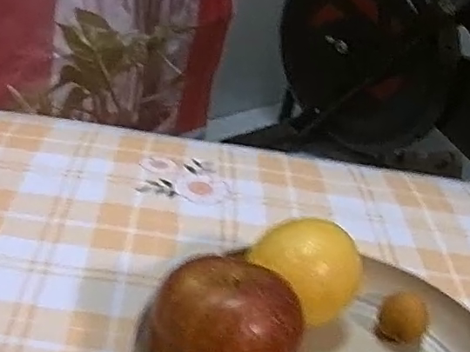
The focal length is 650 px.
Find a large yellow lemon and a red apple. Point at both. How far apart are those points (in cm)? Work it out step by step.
Large yellow lemon: pixel (312, 253), depth ≈ 30.2 cm
Red apple: pixel (225, 324), depth ≈ 25.3 cm
Offset in the image plane ≈ 5.5 cm
Depth offset = 30.2 - 25.3 = 4.9 cm
Straight-line distance = sqrt(offset in the image plane^2 + depth offset^2) = sqrt(5.5^2 + 4.9^2) = 7.4 cm
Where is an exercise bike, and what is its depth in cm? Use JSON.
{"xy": [375, 65], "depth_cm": 130.9}
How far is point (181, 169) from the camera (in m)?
0.46
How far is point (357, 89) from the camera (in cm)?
137.4
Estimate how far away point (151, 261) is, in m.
0.37
